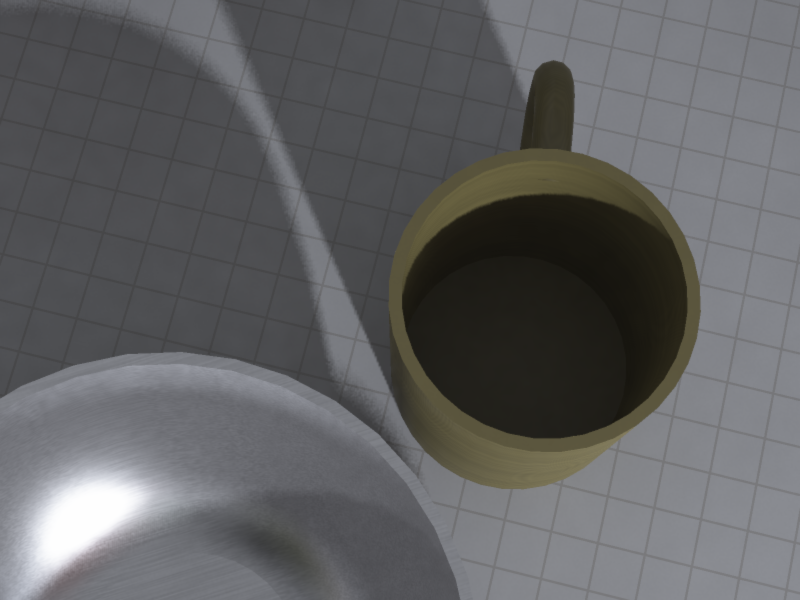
**The mug at x=538, y=306 — depth?**
~15.6 in

**Give the 3D distance separating the mug at x=538, y=306 and the spot at x=69, y=598.**
~6.2 in

**How far away from the viewer does the spot at x=533, y=374 sit?**
~15.4 in

**Camera-to-spot at x=783, y=183 range?**
~16.1 in

